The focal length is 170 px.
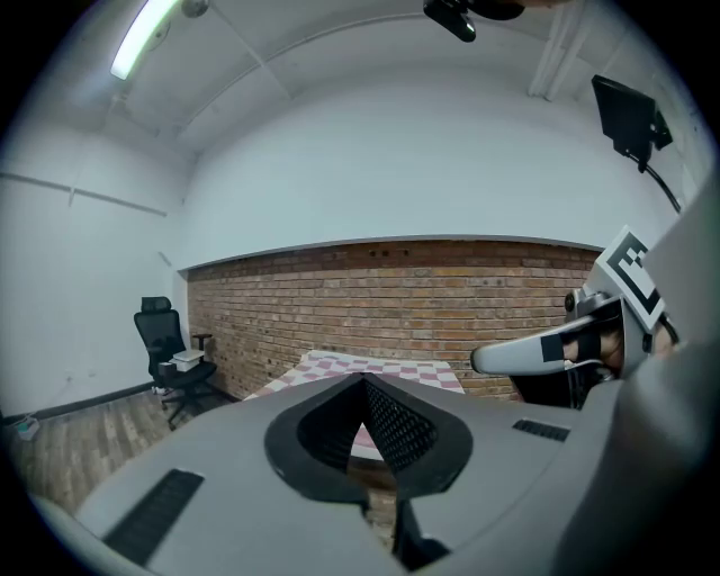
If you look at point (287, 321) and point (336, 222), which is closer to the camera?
point (336, 222)

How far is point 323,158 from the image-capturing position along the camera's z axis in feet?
3.104

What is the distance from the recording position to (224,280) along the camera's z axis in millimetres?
1373

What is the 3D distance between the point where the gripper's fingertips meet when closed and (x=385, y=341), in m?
0.914

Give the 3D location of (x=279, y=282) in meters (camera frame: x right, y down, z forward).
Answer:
(-0.594, -0.045, 1.180)

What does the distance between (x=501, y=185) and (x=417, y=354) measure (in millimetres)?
1066

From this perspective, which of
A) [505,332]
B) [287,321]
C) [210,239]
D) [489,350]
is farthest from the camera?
[210,239]

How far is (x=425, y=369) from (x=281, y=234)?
1.158 metres

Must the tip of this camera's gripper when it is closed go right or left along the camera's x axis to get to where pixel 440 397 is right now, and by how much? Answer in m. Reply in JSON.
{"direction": "right", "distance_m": 0.032}

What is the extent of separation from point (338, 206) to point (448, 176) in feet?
2.073

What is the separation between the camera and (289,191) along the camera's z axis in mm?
1008

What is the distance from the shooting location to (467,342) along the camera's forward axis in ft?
2.795

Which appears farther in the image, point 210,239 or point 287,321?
point 210,239

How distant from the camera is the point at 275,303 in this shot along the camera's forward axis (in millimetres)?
1189

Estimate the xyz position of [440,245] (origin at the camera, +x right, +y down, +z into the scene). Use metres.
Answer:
(0.455, -0.247, 0.902)

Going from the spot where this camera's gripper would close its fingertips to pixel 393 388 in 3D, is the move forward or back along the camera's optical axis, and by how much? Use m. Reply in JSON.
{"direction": "back", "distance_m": 0.019}

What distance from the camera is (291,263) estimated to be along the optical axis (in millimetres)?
1153

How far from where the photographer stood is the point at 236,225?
1.143 m

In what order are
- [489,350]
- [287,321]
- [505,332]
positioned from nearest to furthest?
[489,350], [505,332], [287,321]

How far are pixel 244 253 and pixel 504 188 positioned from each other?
67.29 inches

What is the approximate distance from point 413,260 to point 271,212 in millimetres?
994

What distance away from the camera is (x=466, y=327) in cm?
85.7

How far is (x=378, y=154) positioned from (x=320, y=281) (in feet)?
2.852

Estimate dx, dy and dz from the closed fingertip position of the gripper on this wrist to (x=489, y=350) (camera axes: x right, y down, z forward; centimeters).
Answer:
(9.7, -0.3, 0.5)

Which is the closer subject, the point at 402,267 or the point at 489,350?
the point at 489,350

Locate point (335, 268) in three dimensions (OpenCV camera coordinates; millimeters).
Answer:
(-156, -132, 1063)

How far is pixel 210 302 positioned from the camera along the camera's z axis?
144.2 cm
